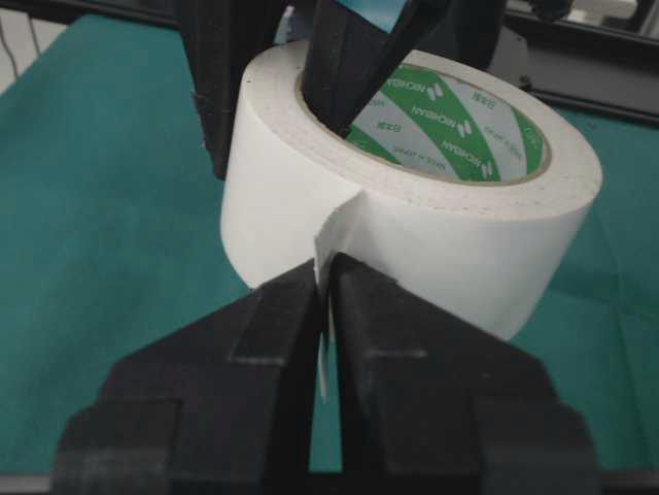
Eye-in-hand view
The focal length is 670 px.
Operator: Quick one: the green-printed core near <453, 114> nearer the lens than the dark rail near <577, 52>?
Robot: yes
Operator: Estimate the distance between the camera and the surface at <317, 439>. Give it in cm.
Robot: The camera is 31.0 cm from the surface at <317, 439>.
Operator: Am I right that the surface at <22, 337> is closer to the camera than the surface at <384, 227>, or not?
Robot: no
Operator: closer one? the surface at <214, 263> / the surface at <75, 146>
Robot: The nearer one is the surface at <214, 263>.
